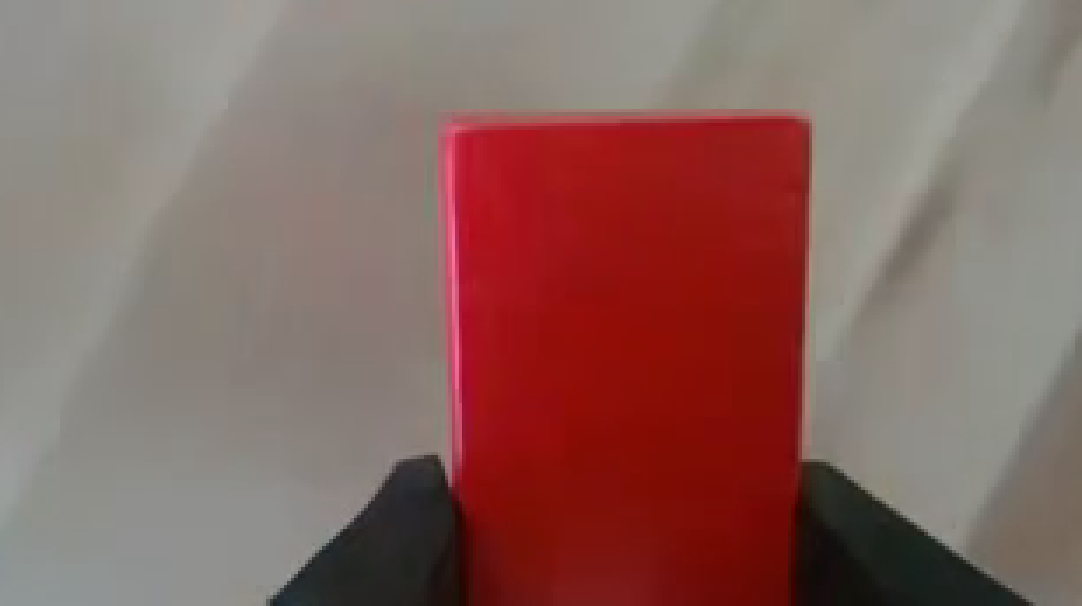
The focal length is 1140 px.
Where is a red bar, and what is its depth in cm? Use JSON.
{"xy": [621, 446], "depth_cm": 9.4}
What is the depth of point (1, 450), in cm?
12.2
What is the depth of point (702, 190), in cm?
9.1
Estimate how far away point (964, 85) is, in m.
0.162
